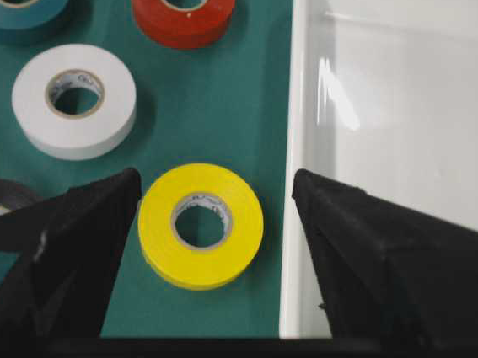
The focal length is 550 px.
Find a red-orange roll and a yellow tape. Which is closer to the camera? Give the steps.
Red-orange roll: pixel (179, 29), depth ≈ 37.0 cm
Yellow tape: pixel (196, 269), depth ≈ 31.1 cm
Comparison: 31.1 < 37.0
Answer: yellow tape
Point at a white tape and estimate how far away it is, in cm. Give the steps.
Position in the image: (83, 136)
Edge pixels: (13, 102), (135, 102)
Apparent size = 135 − 13 = 122 px
Real size ≈ 7.5 cm
Depth = focal length × real size / apparent size = 550 × 7.5 / 122 = 33.8 cm
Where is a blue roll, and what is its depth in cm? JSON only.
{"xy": [24, 23], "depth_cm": 35.9}
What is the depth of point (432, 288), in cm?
8.0
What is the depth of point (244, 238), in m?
0.32
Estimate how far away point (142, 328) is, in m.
0.31
